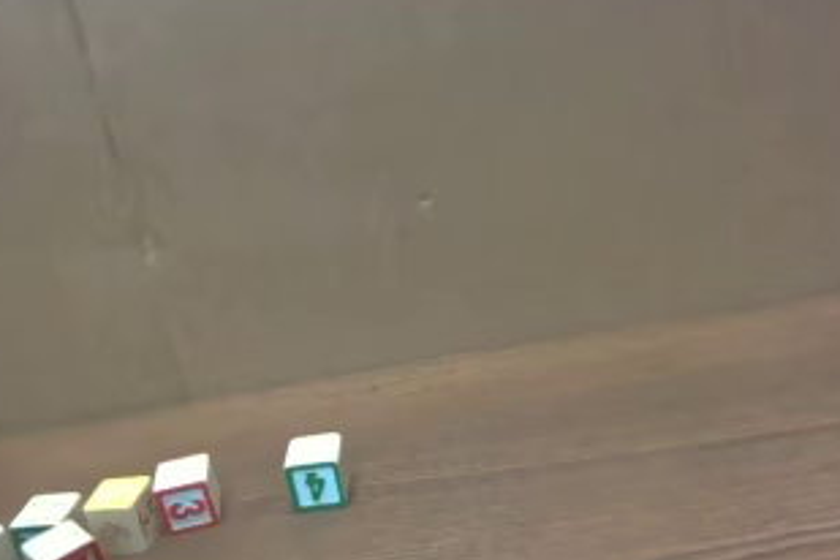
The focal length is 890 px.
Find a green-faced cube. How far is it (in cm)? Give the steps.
Location: (316, 485)
Edge pixels: (310, 435), (320, 510)
Apparent size = √((320 - 310)² + (510 - 435)²) = 76 px
Physical size ≈ 4.1 cm
Depth = focal length × physical size / apparent size = 890 × 4.1 / 76 = 48.0 cm
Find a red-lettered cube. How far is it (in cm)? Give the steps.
Location: (183, 482)
Edge pixels: (179, 461), (194, 527)
Apparent size = √((194 - 179)² + (527 - 461)²) = 68 px
Physical size ≈ 3.7 cm
Depth = focal length × physical size / apparent size = 890 × 3.7 / 68 = 48.4 cm
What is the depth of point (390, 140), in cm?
57.1
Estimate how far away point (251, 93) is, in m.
0.56
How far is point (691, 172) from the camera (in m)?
0.58
